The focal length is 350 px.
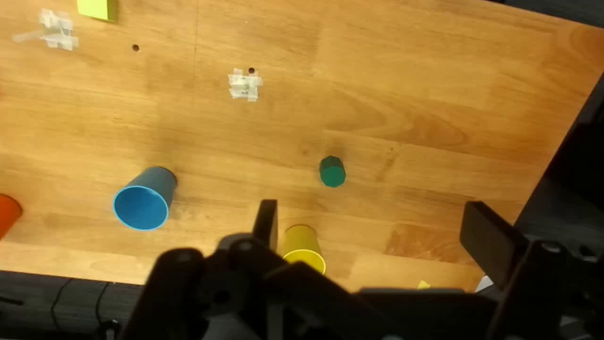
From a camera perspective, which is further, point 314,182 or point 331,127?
point 314,182

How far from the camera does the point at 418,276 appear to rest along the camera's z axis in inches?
27.55

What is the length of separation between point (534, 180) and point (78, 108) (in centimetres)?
74.8

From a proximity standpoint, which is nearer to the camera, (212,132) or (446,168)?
(212,132)

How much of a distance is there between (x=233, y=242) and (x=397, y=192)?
52.3 centimetres

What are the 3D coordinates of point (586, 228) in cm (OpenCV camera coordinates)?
(131.0, 26.0, 160.7)

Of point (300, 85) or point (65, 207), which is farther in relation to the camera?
point (65, 207)

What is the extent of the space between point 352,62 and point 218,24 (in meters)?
0.19

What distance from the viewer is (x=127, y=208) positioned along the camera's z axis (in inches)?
20.52

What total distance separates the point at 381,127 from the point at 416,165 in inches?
3.76

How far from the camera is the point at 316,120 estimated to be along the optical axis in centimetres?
53.7

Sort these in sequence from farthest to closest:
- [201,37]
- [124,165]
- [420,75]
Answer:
[124,165], [420,75], [201,37]

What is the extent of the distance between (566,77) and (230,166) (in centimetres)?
53.3

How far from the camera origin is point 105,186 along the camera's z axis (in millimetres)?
572

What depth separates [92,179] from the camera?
56.5cm

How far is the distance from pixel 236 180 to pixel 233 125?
9.7 cm

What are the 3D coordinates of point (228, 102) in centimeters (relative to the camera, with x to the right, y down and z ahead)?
(-11.2, -10.4, 51.8)

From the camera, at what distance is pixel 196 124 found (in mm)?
531

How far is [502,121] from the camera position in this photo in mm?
550

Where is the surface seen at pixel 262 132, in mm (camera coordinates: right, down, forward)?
(-65, -62, 542)

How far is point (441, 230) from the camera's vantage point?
64.8 centimetres

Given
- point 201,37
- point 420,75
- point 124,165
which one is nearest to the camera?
point 201,37

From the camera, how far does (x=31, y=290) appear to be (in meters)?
1.63
